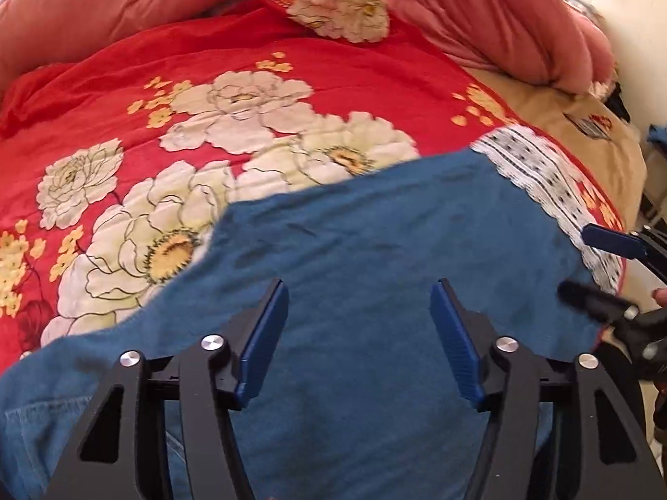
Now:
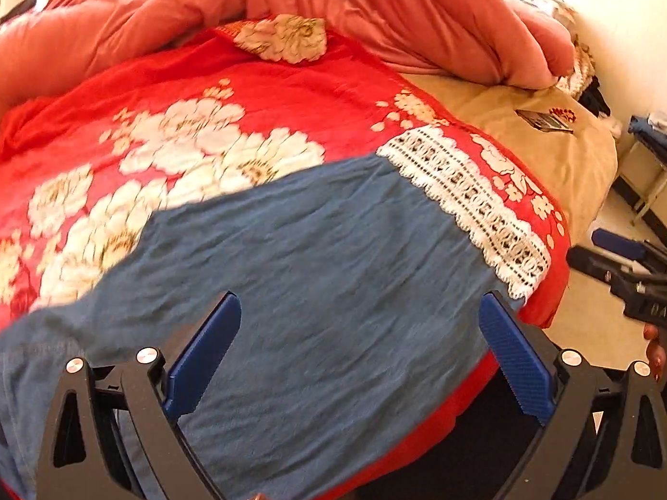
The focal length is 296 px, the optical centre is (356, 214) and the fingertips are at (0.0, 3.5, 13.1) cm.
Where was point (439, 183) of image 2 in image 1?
[539, 184]
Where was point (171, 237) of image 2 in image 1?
[261, 242]
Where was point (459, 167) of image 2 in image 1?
[554, 168]
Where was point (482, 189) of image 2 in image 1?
[572, 193]
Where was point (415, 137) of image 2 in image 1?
[508, 135]
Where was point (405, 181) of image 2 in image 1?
[507, 181]
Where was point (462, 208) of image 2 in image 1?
[560, 212]
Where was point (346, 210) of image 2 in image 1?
[467, 212]
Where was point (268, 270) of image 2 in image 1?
[408, 285]
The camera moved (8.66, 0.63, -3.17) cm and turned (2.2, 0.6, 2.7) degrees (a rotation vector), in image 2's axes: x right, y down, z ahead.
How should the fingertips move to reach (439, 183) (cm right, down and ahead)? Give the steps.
In image 1: (539, 184)
Lens distortion: too large to triangulate
Estimated depth ≈ 26.3 cm
Right of the camera ≈ 7.6 cm
Down from the camera ≈ -2.9 cm
From the fingertips = (right, down, depth) − fingertips = (7.6, -2.9, 26.3) − (0.0, 3.5, 13.1) = (7.6, -6.4, 13.2) cm
Between the fingers? no
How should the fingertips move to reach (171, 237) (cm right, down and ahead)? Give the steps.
In image 1: (261, 242)
Lens distortion: too large to triangulate
Estimated depth ≈ 19.4 cm
Right of the camera ≈ -14.2 cm
Down from the camera ≈ 1.8 cm
From the fingertips = (right, down, depth) − fingertips = (-14.2, 1.8, 19.4) − (0.0, 3.5, 13.1) = (-14.2, -1.7, 6.3) cm
Between the fingers? no
